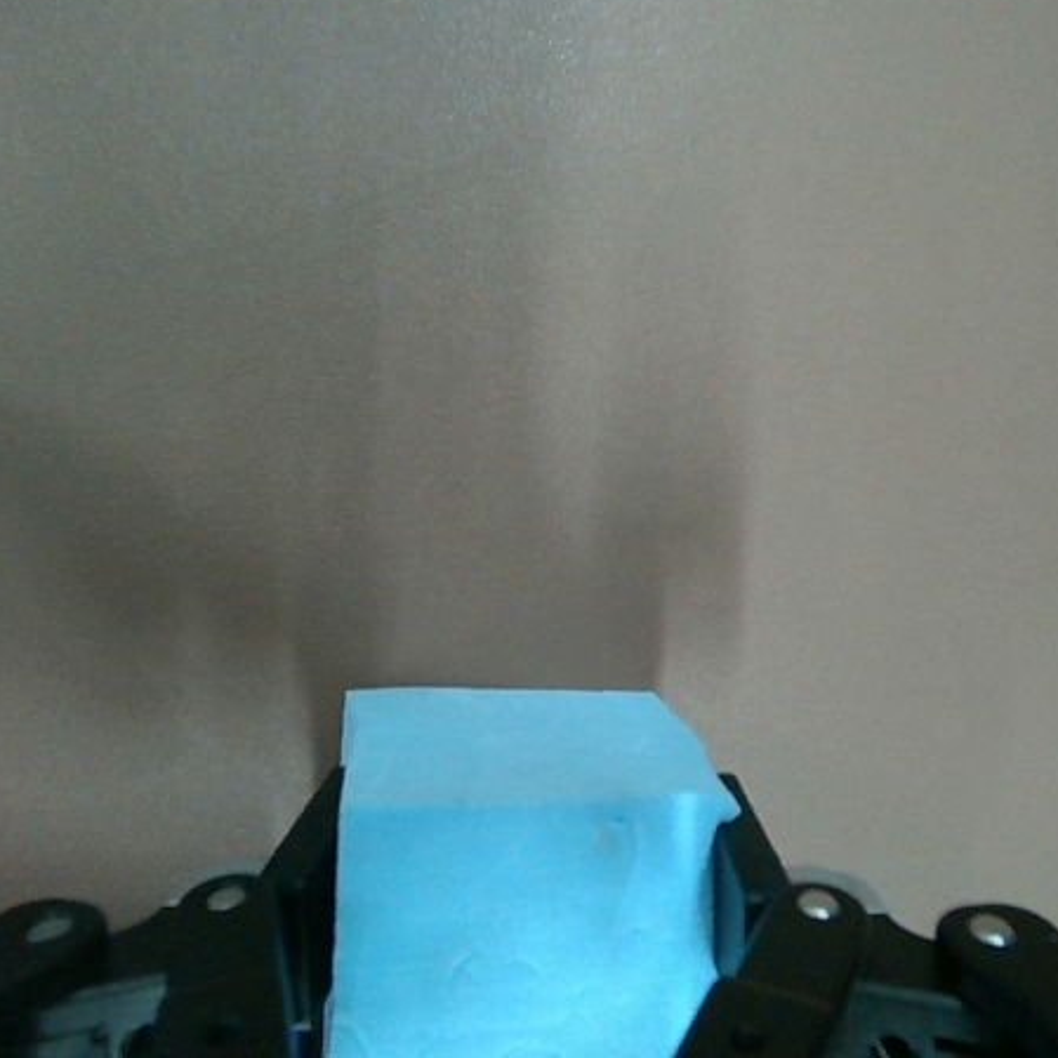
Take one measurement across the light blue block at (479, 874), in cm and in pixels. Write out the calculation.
Physical size: about 5.1 cm
Edge pixels: (338, 871), (710, 879)
Size in pixels = sqrt((710 - 338)^2 + (879 - 871)^2) = 372 px
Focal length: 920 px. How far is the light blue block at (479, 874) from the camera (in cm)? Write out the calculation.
Depth = focal length * physical size / size in pixels = 920 * 5.1 / 372 = 12.6 cm
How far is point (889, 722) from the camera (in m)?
0.195
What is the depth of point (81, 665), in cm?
16.5
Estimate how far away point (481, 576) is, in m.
0.176
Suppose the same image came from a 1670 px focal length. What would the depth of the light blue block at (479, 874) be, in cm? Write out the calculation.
Depth = focal length * physical size / size in pixels = 1670 * 5.1 / 372 = 22.9 cm
